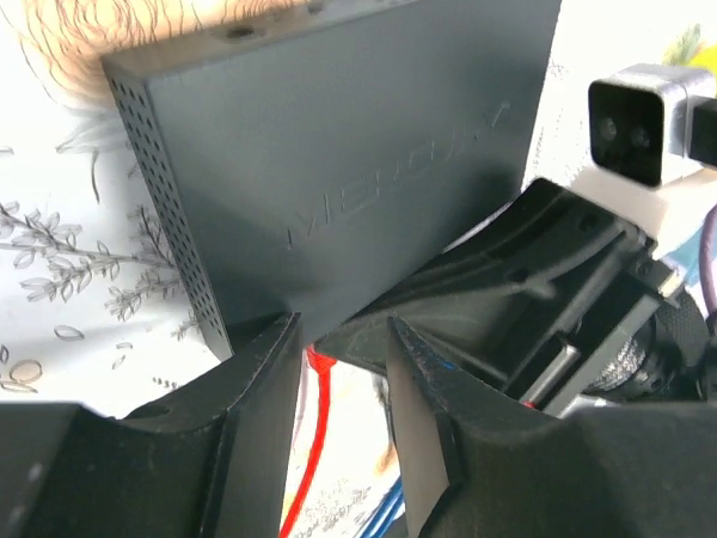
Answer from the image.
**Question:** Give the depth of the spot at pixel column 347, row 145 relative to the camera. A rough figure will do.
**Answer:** roughly 13 centimetres

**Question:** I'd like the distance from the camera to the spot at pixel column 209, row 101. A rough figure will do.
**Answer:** roughly 10 centimetres

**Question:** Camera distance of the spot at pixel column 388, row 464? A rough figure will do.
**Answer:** roughly 35 centimetres

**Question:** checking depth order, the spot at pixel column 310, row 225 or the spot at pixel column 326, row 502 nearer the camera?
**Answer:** the spot at pixel column 310, row 225

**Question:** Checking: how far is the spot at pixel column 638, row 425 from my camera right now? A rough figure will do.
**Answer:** roughly 3 centimetres

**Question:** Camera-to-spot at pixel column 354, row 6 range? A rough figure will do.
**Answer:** roughly 12 centimetres

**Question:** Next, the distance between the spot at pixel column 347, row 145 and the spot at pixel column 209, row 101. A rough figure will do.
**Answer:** roughly 4 centimetres

